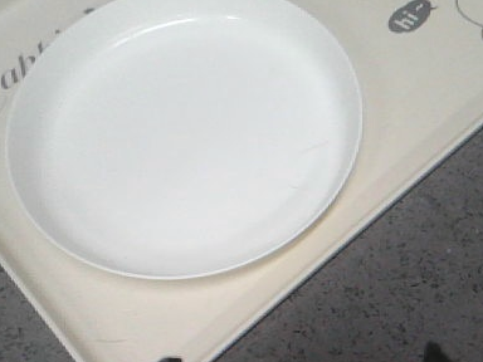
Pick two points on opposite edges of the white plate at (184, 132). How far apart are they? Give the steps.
Real size: about 18.3 cm
Edges: (8, 133), (360, 133)
Size in the image = 360 - 8 = 352 px
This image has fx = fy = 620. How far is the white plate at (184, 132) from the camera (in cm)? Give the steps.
Depth = focal length * real size / size in the image = 620 * 18.3 / 352 = 32.2 cm
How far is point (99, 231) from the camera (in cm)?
31.3
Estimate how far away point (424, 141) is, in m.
0.329
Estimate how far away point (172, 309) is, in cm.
29.7
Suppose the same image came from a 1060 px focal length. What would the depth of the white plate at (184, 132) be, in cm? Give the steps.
Depth = focal length * real size / size in the image = 1060 * 18.3 / 352 = 55.1 cm
